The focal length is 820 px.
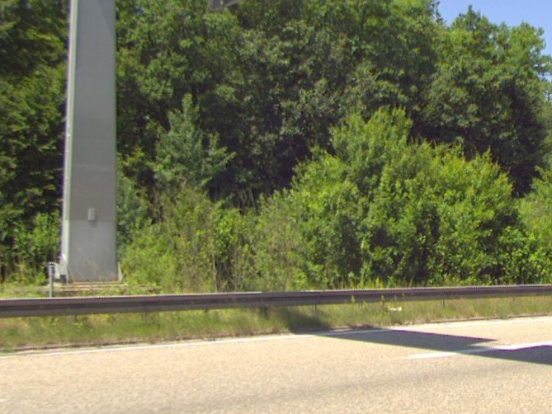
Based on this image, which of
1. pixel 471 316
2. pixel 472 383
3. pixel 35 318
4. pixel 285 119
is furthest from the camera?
pixel 285 119

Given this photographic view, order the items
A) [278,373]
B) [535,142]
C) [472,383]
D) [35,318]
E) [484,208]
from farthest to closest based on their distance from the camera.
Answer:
[535,142] → [484,208] → [35,318] → [278,373] → [472,383]

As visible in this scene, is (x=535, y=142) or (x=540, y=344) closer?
(x=540, y=344)

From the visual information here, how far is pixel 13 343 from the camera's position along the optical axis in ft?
44.4

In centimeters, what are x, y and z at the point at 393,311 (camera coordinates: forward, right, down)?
(1820, 269, 226)

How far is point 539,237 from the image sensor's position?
27016 mm

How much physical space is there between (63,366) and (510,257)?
1853 centimetres

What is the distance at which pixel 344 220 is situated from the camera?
2414cm

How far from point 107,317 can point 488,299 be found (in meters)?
9.95

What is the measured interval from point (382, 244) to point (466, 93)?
3488cm

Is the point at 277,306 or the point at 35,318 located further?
the point at 277,306

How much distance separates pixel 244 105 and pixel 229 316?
36.4 metres

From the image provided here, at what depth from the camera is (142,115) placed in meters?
51.1

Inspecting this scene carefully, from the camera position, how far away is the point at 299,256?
25.5 meters

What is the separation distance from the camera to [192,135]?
43.2 meters

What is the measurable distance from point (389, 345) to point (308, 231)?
1271 cm

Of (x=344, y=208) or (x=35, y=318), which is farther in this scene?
(x=344, y=208)

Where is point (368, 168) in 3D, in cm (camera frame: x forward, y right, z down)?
(2489, 285, -112)

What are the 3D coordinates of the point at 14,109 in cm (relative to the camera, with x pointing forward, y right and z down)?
(4161, -1253, -453)

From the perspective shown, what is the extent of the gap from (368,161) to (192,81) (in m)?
21.5

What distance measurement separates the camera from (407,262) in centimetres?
2394

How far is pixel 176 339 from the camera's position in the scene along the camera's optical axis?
49.2ft

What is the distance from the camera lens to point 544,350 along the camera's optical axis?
41.2 ft
